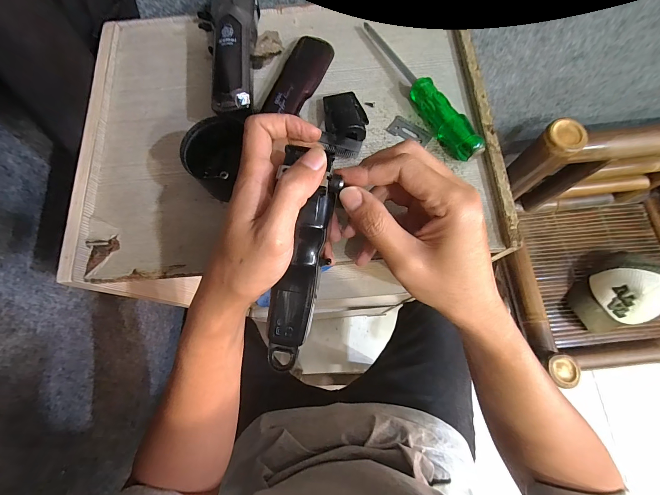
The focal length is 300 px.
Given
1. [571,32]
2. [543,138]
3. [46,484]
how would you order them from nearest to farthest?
1. [46,484]
2. [571,32]
3. [543,138]

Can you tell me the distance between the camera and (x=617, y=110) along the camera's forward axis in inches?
23.41

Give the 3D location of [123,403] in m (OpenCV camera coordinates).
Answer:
(-0.315, 0.238, 0.462)

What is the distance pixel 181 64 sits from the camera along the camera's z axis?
332 millimetres

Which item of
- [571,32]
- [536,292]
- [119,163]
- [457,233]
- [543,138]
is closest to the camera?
[457,233]

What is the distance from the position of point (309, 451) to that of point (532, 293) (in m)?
0.580

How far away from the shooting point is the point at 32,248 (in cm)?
35.2

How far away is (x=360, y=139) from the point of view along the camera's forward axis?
11.51 inches

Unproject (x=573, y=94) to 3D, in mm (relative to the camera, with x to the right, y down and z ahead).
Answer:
(439, -276, 546)

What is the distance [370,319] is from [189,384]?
0.918 metres

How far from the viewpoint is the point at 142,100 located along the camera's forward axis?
321 millimetres

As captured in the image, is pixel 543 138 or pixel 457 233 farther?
pixel 543 138

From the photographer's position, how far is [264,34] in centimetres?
33.6

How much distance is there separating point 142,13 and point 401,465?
66.1cm

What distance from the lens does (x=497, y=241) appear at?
265 millimetres

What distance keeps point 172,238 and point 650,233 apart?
1.137 metres

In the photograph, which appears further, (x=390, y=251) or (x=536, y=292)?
(x=536, y=292)

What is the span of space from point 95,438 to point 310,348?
72.8cm

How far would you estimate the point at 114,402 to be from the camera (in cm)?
44.7

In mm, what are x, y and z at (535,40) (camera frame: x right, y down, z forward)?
(301, -304, 444)

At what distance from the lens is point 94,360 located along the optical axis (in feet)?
1.400

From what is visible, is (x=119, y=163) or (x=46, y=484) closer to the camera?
(x=119, y=163)

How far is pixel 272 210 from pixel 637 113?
810mm
